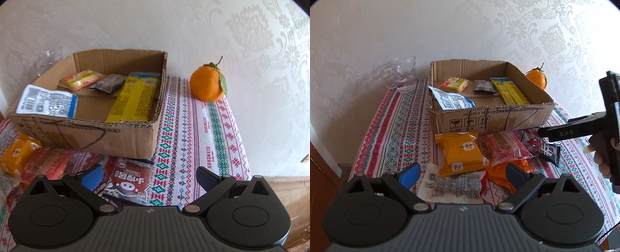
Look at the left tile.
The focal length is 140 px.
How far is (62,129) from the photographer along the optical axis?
0.154 m

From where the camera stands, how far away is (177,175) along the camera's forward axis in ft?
0.607

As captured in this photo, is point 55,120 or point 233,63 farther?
point 233,63

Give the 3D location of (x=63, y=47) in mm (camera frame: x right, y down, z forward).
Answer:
(-279, -275, 339)

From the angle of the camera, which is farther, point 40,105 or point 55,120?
point 40,105

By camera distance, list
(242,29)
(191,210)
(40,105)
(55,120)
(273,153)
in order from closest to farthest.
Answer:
(191,210), (55,120), (40,105), (242,29), (273,153)

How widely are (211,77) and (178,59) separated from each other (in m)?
0.123

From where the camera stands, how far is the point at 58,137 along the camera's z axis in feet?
0.560

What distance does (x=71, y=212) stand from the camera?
0.050 metres

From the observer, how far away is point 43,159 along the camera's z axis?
15.2 cm

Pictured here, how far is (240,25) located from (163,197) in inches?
16.36

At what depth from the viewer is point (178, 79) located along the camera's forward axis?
1.212 feet

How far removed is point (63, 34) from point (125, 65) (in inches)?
9.58

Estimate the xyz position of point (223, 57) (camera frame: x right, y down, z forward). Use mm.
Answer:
(194, -201, 312)

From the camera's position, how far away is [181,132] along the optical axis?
9.48 inches

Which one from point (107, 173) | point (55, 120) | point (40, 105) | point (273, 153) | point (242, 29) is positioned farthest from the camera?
point (273, 153)

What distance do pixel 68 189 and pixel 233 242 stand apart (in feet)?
0.280

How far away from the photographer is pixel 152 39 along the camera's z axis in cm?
31.3

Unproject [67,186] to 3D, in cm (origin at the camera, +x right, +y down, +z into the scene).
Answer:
(-4.7, 3.0, 6.9)

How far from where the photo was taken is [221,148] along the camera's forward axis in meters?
0.220

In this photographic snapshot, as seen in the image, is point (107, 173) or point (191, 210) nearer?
point (191, 210)

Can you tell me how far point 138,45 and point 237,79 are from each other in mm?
295

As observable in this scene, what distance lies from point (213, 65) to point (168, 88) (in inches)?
4.81
